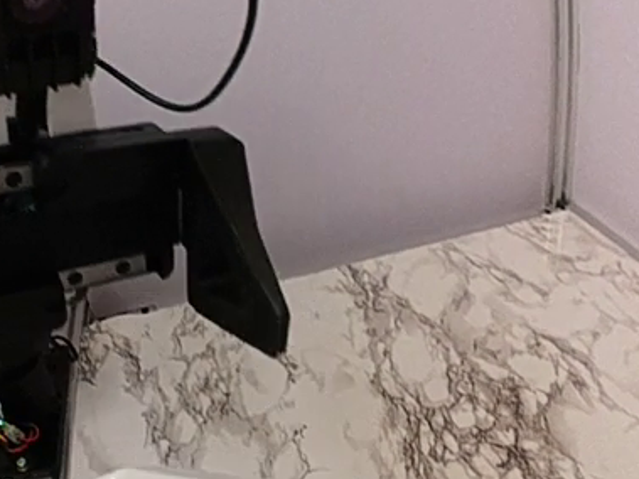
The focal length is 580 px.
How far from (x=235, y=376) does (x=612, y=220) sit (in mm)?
574

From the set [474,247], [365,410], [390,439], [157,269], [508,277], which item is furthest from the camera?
[474,247]

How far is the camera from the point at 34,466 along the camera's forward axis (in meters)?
0.467

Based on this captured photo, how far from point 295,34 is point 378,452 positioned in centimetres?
47.7

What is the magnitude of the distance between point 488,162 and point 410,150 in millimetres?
137

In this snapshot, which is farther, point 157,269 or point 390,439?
point 390,439

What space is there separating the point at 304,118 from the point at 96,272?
0.544m

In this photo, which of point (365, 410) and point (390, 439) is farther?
point (365, 410)

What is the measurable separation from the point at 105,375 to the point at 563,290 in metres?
0.538

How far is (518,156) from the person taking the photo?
0.855 metres

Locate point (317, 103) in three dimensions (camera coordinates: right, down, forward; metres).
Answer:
(0.000, -0.170, 0.718)

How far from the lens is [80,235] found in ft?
0.642

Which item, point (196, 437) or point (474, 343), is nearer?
point (196, 437)

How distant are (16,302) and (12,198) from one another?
0.123 feet

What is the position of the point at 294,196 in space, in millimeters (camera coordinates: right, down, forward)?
(-33, -56, 758)

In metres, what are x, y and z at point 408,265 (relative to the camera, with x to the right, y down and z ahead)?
(0.113, 0.032, 0.731)

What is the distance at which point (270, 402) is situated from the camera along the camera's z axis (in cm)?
54.5

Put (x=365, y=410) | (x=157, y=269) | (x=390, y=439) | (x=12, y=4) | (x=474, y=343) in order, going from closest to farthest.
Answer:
(x=12, y=4) → (x=157, y=269) → (x=390, y=439) → (x=365, y=410) → (x=474, y=343)

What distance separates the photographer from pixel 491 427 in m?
0.491

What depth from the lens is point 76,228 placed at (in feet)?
0.636

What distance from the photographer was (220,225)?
0.592 feet

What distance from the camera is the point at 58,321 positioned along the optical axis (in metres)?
0.196

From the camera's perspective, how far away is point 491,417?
0.502 meters
